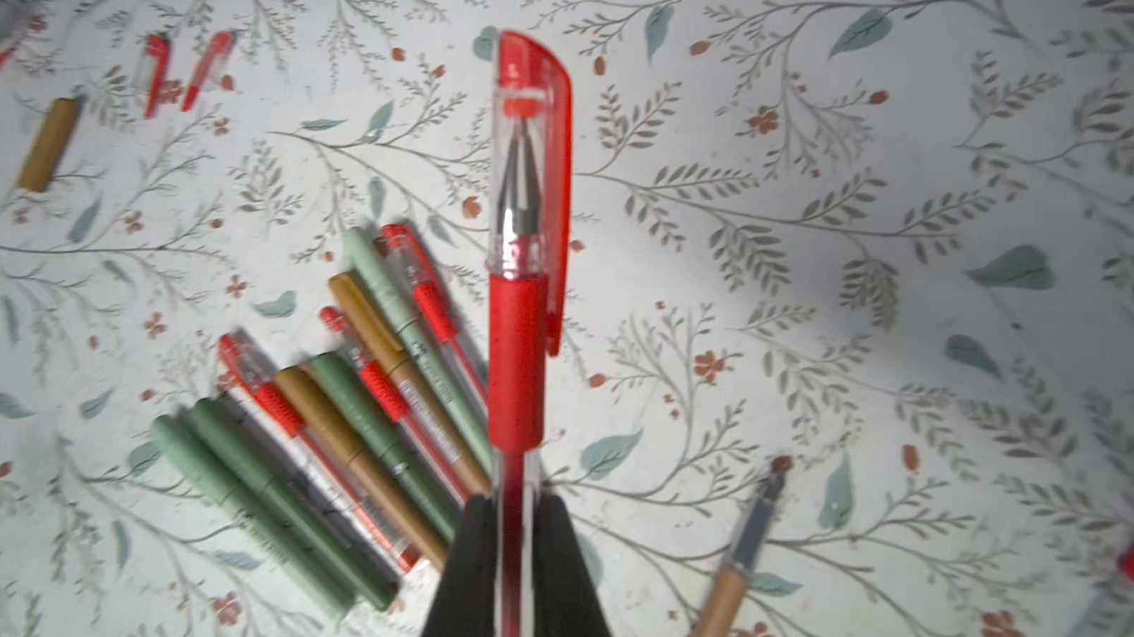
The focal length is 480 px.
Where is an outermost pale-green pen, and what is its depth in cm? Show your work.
Pixel: (181, 446)
Edges: (154, 421), (345, 612)
Size in the image = √((345 - 154)² + (612 - 421)²) = 270 px
True size ≈ 13.6 cm
Depth = focal length × true size / size in the image = 480 × 13.6 / 270 = 24.2 cm
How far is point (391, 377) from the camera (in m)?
0.23
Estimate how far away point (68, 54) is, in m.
0.32
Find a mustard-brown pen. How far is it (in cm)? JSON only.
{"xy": [351, 295], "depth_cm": 24.2}
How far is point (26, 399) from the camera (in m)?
0.28
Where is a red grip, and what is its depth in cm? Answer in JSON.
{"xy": [517, 387], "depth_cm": 8.0}
